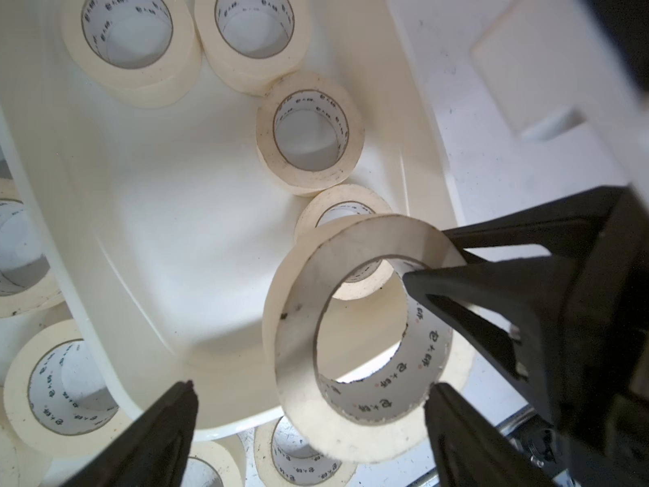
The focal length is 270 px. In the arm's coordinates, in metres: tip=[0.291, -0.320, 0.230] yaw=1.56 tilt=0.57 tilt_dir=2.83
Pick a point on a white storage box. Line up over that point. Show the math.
White storage box: at (177, 231)
Going straight down, the gripper lands at: (303, 372)
Gap right in the image ≈ -0.107 m
Gap up in the image ≈ 0.076 m
Image right, in the arm's axes = (cos(yaw), sin(yaw)) = (cos(1.56), sin(1.56)) = (0.011, 1.000)
Image up, in the arm's axes = (-sin(yaw), cos(yaw)) = (-1.000, 0.011)
Move = gap right * image right + gap up * image up = -0.107 * (0.011, 1.000) + 0.076 * (-1.000, 0.011) = (-0.077, -0.106) m
Goal = tip + move = (0.291, -0.320) + (-0.077, -0.106) = (0.214, -0.426) m
Length of the move = sqrt((-0.077)^2 + (-0.106)^2) = 0.131 m
Lined up already (within 0.02 m)? 0.131 >= 0.02, so no
